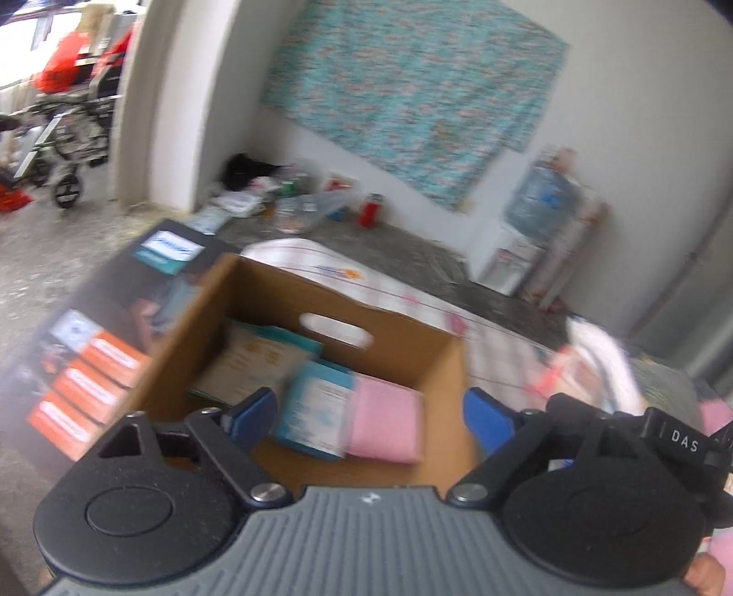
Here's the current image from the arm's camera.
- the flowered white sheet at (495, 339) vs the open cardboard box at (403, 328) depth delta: 0.248 metres
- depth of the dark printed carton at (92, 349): 0.359 metres
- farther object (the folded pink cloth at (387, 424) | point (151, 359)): the folded pink cloth at (387, 424)
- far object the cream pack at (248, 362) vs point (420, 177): point (420, 177)
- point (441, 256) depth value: 1.912 metres
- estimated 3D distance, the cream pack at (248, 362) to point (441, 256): 1.701 metres
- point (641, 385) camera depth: 0.568 metres
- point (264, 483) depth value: 0.063 metres
